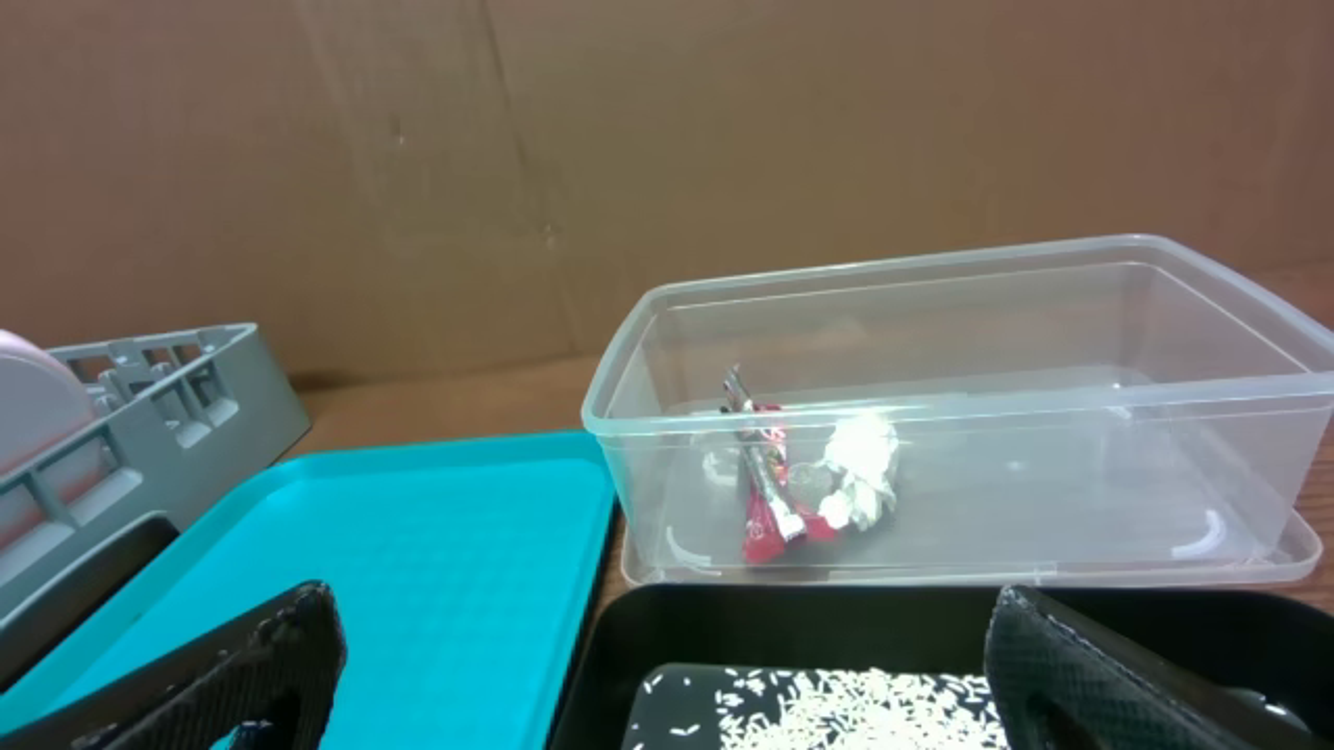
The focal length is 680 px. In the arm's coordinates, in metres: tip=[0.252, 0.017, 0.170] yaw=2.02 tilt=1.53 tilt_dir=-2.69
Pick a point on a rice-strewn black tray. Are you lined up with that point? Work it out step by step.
Rice-strewn black tray: at (1247, 638)
Spot straight below the gripper: below the picture
Gap right in the picture ≈ 0.191 m
Gap up in the picture ≈ 0.108 m
Picture right, in the arm's axes = (cos(yaw), sin(yaw)) = (cos(2.02), sin(2.02)) = (-0.434, 0.901)
Picture up, in the arm's axes = (-sin(yaw), cos(yaw)) = (-0.901, -0.434)
Move = gap right · picture right + gap up · picture up = 0.191 · (-0.434, 0.901) + 0.108 · (-0.901, -0.434) = (-0.180, 0.125) m
Target = tip + move = (0.252, 0.017) + (-0.180, 0.125) = (0.072, 0.142) m
Length of the move = √((-0.180)² + 0.125²) = 0.219 m
Lined up (within 0.02 m)? 0.219 ≥ 0.02, so no
